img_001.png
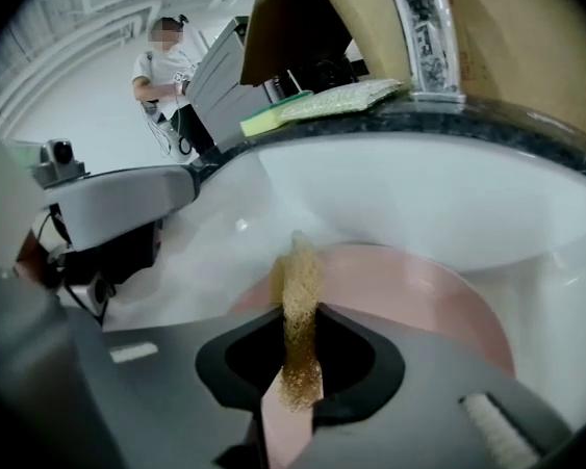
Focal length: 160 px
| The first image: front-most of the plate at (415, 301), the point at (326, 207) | the plate at (415, 301) |
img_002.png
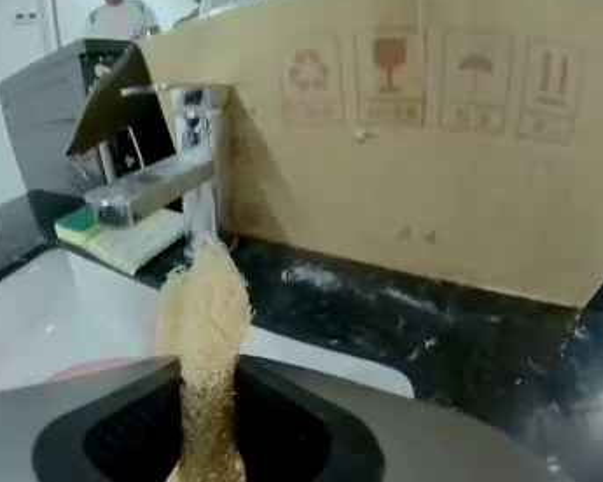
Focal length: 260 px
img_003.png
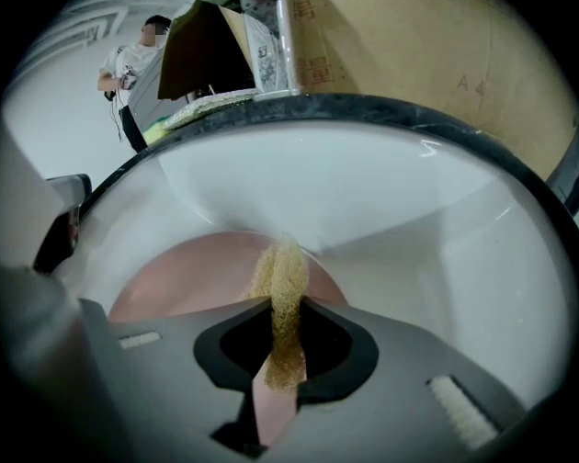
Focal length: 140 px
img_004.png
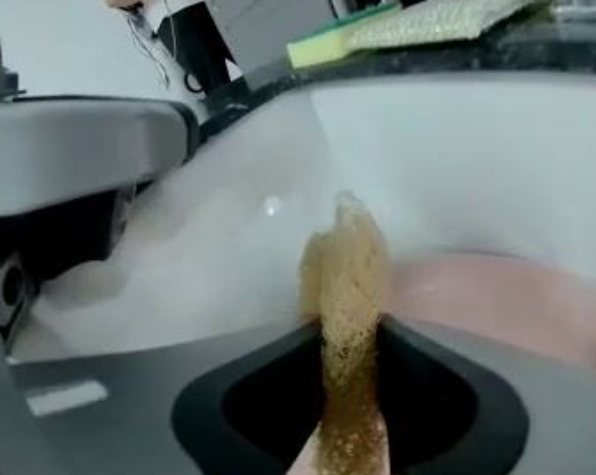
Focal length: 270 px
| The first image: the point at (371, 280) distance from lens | 152 mm |
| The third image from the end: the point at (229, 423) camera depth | 88 mm |
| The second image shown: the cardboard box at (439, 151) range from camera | 202 mm |
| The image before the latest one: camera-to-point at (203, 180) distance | 151 mm |
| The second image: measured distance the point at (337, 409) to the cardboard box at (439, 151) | 201 mm |
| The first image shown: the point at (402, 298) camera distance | 132 mm |
